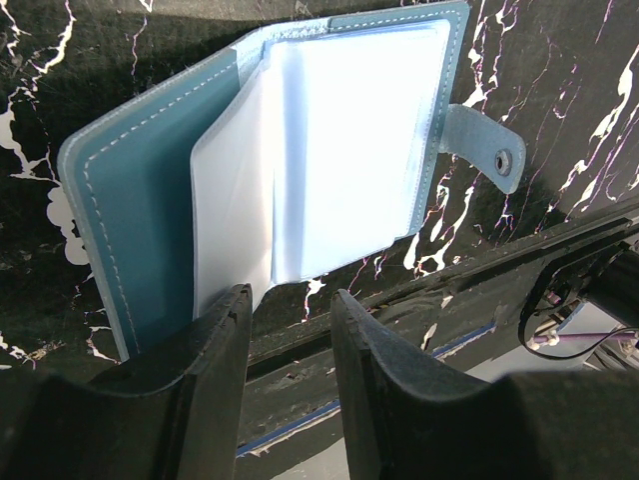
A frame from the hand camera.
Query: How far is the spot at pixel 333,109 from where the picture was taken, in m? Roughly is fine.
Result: 0.15
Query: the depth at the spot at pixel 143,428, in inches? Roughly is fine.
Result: 2
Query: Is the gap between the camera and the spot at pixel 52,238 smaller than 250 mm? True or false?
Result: true
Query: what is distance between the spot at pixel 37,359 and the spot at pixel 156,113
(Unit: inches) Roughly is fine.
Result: 4
